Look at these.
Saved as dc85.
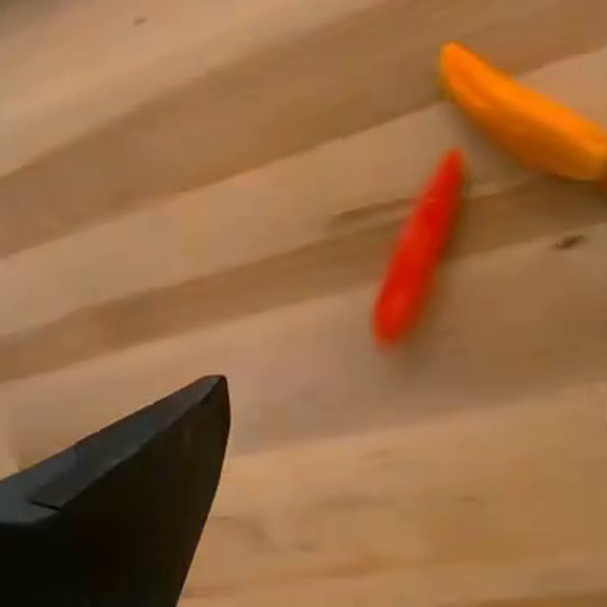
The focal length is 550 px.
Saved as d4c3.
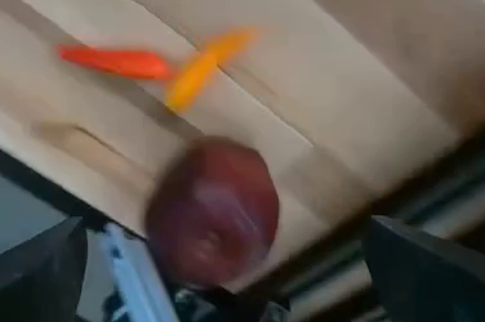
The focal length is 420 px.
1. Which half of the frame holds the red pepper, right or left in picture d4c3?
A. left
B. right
A.
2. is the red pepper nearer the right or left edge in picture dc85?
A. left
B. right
B.
